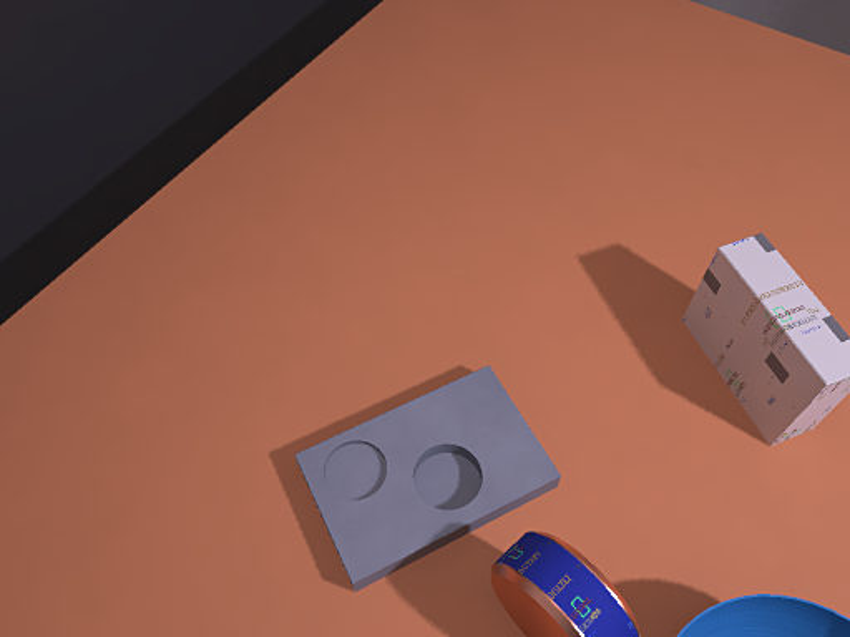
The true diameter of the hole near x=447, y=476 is 4 cm.
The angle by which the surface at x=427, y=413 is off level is 0 degrees.
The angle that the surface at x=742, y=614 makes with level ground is 69 degrees.
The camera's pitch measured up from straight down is 34 degrees.
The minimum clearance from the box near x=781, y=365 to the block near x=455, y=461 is 15 cm.
